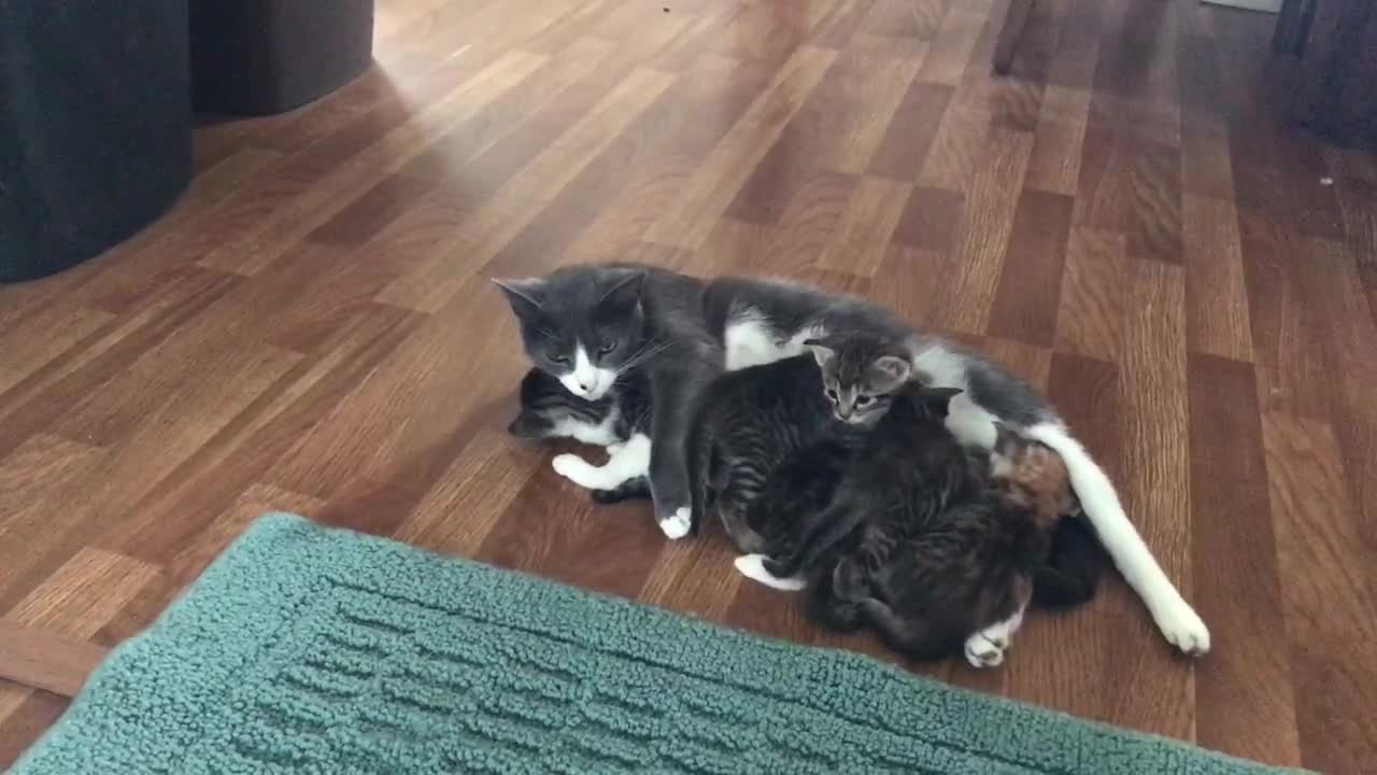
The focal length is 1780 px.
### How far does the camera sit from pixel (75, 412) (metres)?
roughly 1.042 m

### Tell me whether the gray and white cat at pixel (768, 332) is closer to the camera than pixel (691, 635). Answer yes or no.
no

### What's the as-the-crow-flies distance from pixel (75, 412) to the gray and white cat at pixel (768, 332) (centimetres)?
roughly 40.9 cm

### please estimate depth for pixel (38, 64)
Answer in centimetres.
roughly 112.3 cm

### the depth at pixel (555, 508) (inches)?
roughly 39.0 in

